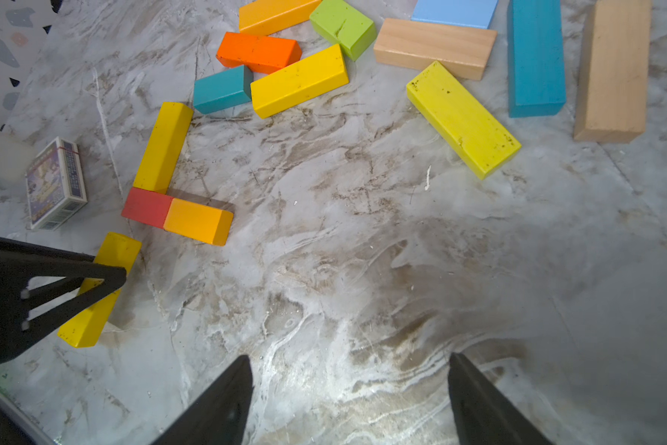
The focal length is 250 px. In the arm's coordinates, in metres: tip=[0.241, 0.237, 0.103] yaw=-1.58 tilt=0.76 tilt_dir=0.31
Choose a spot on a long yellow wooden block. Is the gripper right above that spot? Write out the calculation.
Long yellow wooden block: at (167, 136)
Spot straight below the gripper: (389, 334)
Offset right in the picture ≈ -0.217 m
Offset up in the picture ≈ 0.168 m
Picture right, in the arm's axes = (cos(yaw), sin(yaw)) = (cos(-1.58), sin(-1.58)) = (-0.009, -1.000)
Picture up, in the arm's axes = (-sin(yaw), cos(yaw)) = (1.000, -0.009)
Move = offset right * picture right + offset up * picture up = -0.217 * (-0.009, -1.000) + 0.168 * (1.000, -0.009) = (0.170, 0.215) m
New position = tip + move = (0.241, 0.237) + (0.170, 0.215) = (0.411, 0.452) m
Length of the move = sqrt(0.170^2 + 0.215^2) = 0.274 m
Lined up (within 0.02 m)? 0.274 >= 0.02, so no
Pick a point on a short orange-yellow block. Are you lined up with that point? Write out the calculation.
Short orange-yellow block: at (202, 223)
Spot straight below the gripper: (389, 334)
Offset right in the picture ≈ -0.158 m
Offset up in the picture ≈ 0.081 m
Picture right, in the arm's axes = (cos(yaw), sin(yaw)) = (cos(-1.58), sin(-1.58)) = (-0.009, -1.000)
Picture up, in the arm's axes = (-sin(yaw), cos(yaw)) = (1.000, -0.009)
Move = offset right * picture right + offset up * picture up = -0.158 * (-0.009, -1.000) + 0.081 * (1.000, -0.009) = (0.082, 0.157) m
New position = tip + move = (0.241, 0.237) + (0.082, 0.157) = (0.323, 0.394) m
Length of the move = sqrt(0.082^2 + 0.157^2) = 0.177 m
Lined up (within 0.02 m)? 0.177 >= 0.02, so no
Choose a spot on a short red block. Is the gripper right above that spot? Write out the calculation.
Short red block: at (147, 205)
Spot straight below the gripper: (389, 334)
Offset right in the picture ≈ -0.227 m
Offset up in the picture ≈ 0.101 m
Picture right, in the arm's axes = (cos(yaw), sin(yaw)) = (cos(-1.58), sin(-1.58)) = (-0.009, -1.000)
Picture up, in the arm's axes = (-sin(yaw), cos(yaw)) = (1.000, -0.009)
Move = offset right * picture right + offset up * picture up = -0.227 * (-0.009, -1.000) + 0.101 * (1.000, -0.009) = (0.103, 0.226) m
New position = tip + move = (0.241, 0.237) + (0.103, 0.226) = (0.344, 0.463) m
Length of the move = sqrt(0.103^2 + 0.226^2) = 0.248 m
Lined up (within 0.02 m)? 0.248 >= 0.02, so no
